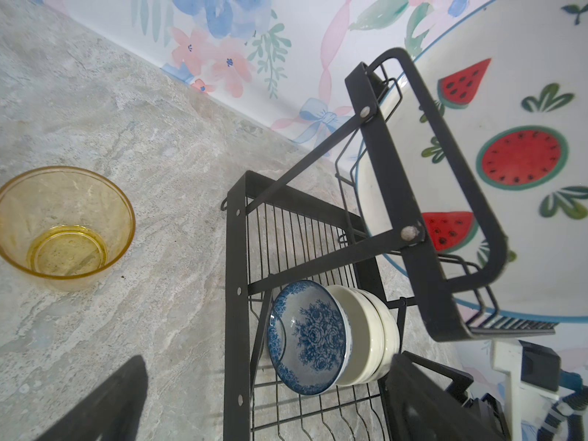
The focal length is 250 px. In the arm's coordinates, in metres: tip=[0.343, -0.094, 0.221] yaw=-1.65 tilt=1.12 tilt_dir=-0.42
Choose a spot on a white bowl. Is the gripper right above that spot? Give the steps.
White bowl: at (363, 316)
Where the gripper would land: (143, 381)
Error right in the image ~ 0.207 m
Error up in the image ~ 0.062 m
Image right, in the arm's axes = (cos(yaw), sin(yaw)) = (cos(-1.65), sin(-1.65)) = (-0.079, -0.997)
Image up, in the arm's axes = (-sin(yaw), cos(yaw)) = (0.997, -0.079)
Move = error right * image right + error up * image up = 0.207 * (-0.079, -0.997) + 0.062 * (0.997, -0.079) = (0.045, -0.211) m
Target = tip + move = (0.343, -0.094) + (0.045, -0.211) = (0.388, -0.305) m
Distance to move = sqrt(0.045**2 + (-0.211)**2) = 0.216 m
Lined up (within 0.02 m)? 0.216 >= 0.02, so no
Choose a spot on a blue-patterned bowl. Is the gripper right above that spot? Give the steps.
Blue-patterned bowl: at (309, 333)
Where the gripper would land: (143, 381)
Error right in the image ~ 0.188 m
Error up in the image ~ 0.053 m
Image right, in the arm's axes = (cos(yaw), sin(yaw)) = (cos(-1.65), sin(-1.65)) = (-0.079, -0.997)
Image up, in the arm's axes = (-sin(yaw), cos(yaw)) = (0.997, -0.079)
Move = error right * image right + error up * image up = 0.188 * (-0.079, -0.997) + 0.053 * (0.997, -0.079) = (0.038, -0.192) m
Target = tip + move = (0.343, -0.094) + (0.038, -0.192) = (0.381, -0.286) m
Distance to move = sqrt(0.038**2 + (-0.192)**2) = 0.196 m
Lined up (within 0.02 m)? 0.196 >= 0.02, so no
